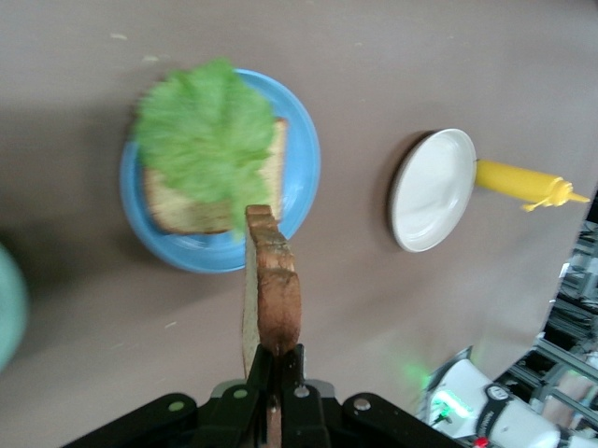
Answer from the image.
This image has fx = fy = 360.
With the camera at the origin and axes x right, y down, z forward, what are the coordinates of the lettuce in inches?
=> (-3.3, -3.4, 12.1)
